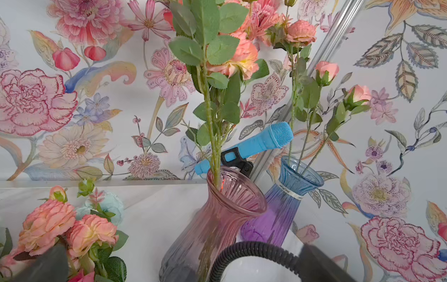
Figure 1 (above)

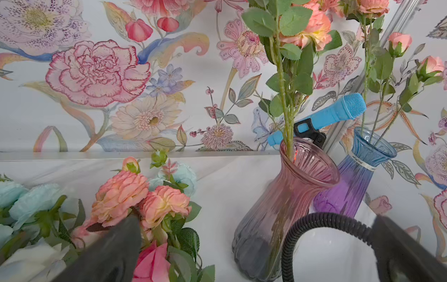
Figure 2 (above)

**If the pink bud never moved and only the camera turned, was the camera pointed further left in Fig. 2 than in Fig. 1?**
Yes.

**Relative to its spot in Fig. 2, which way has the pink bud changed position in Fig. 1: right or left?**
Left.

